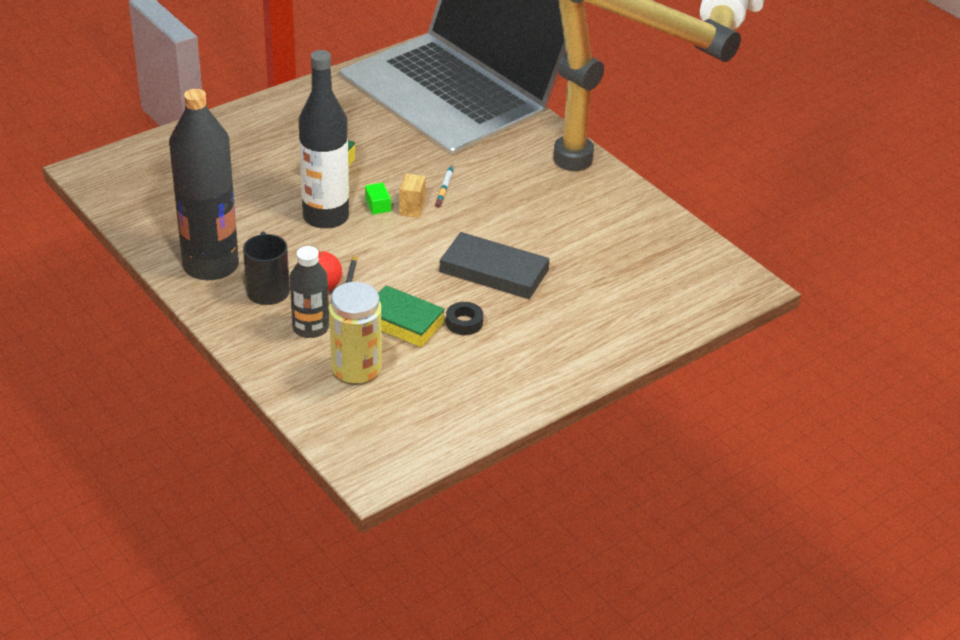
Operator: Can you measure the box at (494,265) to the sponge at (409,316) (m)? Just the number.
Robot: 0.18
Operator: Depth to the box at (494,265), please. Report lengths in m. Just the number.
Robot: 2.49
Operator: What's the range from the camera to the sponge at (409,316) (m)? Just the number.
Robot: 2.38
